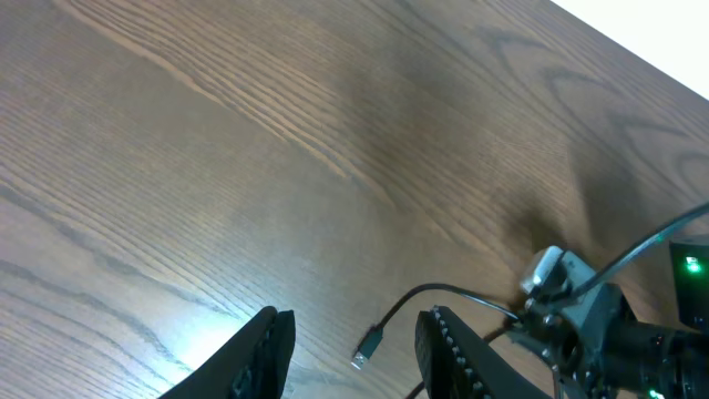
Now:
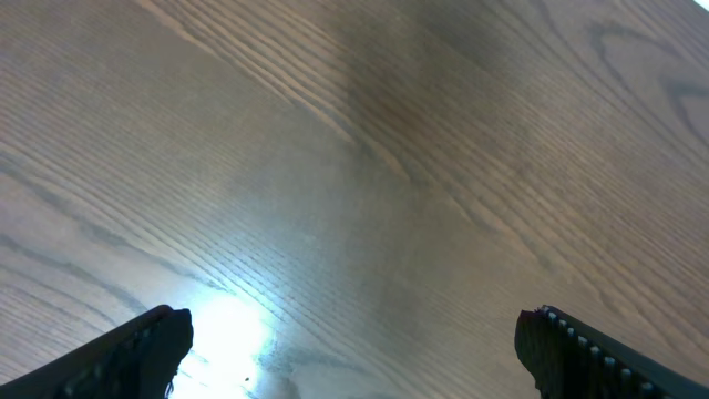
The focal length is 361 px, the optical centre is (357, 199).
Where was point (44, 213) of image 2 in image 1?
[63, 246]
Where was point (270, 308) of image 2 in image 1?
hidden
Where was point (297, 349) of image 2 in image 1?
[297, 369]
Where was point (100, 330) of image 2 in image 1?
[109, 357]
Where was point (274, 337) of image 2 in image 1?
hidden
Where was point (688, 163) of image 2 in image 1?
[640, 185]
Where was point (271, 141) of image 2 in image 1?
[271, 176]
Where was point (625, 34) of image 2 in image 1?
[573, 78]
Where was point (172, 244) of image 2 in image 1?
[180, 272]
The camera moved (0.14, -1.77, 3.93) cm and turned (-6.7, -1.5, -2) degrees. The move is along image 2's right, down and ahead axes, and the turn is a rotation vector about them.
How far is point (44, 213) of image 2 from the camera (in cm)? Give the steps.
Match in image 1: (63, 246)
Lens distortion: small
Corrected for the turn = (63, 246) rotated by (6.7, 1.5, 2) degrees = (80, 193)
Parallax in x = 80 - 44 = 36 px
Pixels from centre = 80 - 357 = -277 px
Depth = (focal length × move right - pixels from centre × move ahead) / parallax = (361 × 0.14 - (-277) × 3.93) / 36 = (50.54 - (-1088.61)) / 36 = 1139.15 / 36 = 31.6 cm
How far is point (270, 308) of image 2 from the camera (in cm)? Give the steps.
Match in image 1: hidden, so can't triangulate
Estimated depth ≈ 34.6 cm
